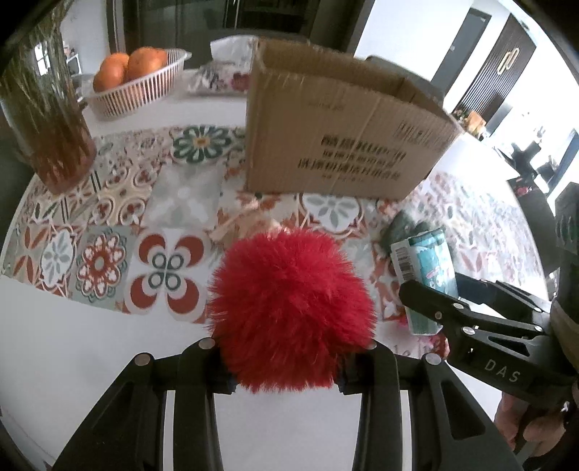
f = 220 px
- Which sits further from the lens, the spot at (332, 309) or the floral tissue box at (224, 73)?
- the floral tissue box at (224, 73)
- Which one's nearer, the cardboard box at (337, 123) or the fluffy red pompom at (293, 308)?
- the fluffy red pompom
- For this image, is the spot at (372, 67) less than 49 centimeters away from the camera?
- yes
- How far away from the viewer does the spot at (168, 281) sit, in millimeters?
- about 198 millimeters
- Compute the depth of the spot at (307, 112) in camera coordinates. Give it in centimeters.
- about 16 centimeters
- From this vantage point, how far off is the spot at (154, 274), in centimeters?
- about 20 centimeters
